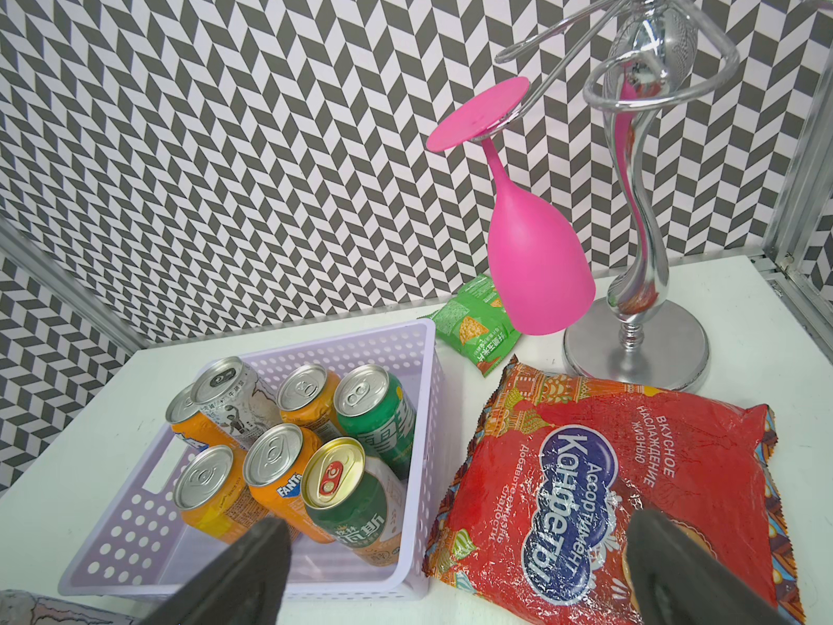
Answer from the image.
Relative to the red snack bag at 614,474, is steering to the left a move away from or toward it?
away from
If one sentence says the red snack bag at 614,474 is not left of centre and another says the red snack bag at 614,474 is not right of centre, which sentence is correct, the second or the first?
the first
